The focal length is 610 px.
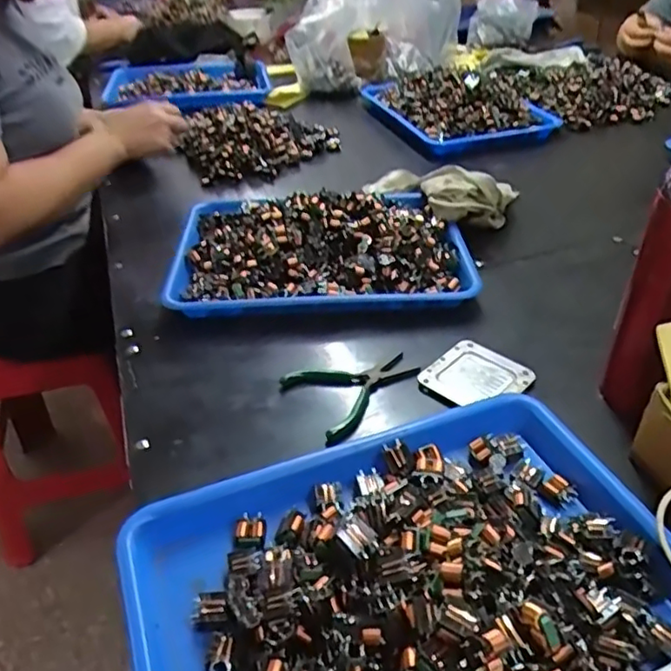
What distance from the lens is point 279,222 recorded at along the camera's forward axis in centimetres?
70.3

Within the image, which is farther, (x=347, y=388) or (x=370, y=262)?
(x=370, y=262)

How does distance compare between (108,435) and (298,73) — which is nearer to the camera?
(298,73)

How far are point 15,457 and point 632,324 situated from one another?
141.0 centimetres

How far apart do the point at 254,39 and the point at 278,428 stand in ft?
4.214

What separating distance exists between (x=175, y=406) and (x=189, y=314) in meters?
0.131

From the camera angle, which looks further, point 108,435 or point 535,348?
point 108,435

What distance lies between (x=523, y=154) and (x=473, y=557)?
84.7cm

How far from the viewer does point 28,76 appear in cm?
81.5

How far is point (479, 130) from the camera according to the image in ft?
3.341

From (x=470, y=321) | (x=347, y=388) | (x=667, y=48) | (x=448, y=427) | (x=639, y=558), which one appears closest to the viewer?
(x=639, y=558)

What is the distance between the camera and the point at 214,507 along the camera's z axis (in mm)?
423

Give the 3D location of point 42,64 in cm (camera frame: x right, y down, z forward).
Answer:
(-38.6, -35.6, 80.5)

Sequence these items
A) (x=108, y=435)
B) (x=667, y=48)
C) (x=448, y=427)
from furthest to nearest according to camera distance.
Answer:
1. (x=108, y=435)
2. (x=667, y=48)
3. (x=448, y=427)

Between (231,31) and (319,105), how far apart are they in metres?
0.561

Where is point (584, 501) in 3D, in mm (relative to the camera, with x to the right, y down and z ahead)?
(180, 120, 442)

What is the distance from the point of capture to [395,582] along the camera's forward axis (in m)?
0.331

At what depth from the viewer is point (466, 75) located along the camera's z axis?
1.066 metres

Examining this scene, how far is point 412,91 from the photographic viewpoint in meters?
1.127

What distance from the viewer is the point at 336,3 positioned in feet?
4.523

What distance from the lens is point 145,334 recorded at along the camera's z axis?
62.4 cm

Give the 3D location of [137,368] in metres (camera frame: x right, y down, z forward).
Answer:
(-0.189, 0.031, 0.585)

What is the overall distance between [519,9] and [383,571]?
1.534 meters
